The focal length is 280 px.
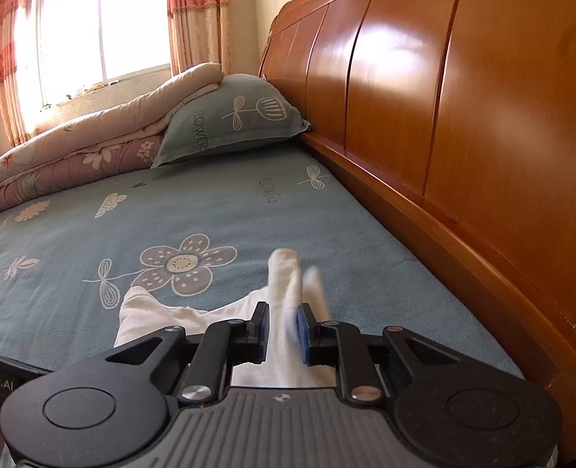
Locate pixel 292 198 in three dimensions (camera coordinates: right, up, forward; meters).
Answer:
(0.009, 0.066, 0.533)

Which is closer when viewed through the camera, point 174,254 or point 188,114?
point 174,254

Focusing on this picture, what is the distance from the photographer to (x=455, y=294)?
0.29 m

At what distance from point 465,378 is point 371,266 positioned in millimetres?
299

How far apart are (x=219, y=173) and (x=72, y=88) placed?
2.43 meters

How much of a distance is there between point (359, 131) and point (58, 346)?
0.58m

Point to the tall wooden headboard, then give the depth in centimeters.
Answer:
(446, 113), 28.0 centimeters

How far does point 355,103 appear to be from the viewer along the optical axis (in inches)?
19.42

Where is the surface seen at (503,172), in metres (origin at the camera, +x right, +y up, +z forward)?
(0.208, 0.061, 0.215)

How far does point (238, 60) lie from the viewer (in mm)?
2071

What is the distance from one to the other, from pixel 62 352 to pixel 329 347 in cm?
33.6

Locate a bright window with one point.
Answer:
(99, 32)

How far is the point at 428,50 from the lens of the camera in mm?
284

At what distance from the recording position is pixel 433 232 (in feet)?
1.01

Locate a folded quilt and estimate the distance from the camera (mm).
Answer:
(80, 144), 754 mm

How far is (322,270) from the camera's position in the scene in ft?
1.14

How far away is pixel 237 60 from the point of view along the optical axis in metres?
2.07

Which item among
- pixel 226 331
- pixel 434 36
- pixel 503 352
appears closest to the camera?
pixel 226 331

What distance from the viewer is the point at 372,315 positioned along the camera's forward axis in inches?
11.01

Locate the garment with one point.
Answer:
(284, 283)

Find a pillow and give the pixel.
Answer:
(234, 117)

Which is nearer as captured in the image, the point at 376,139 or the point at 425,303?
the point at 425,303
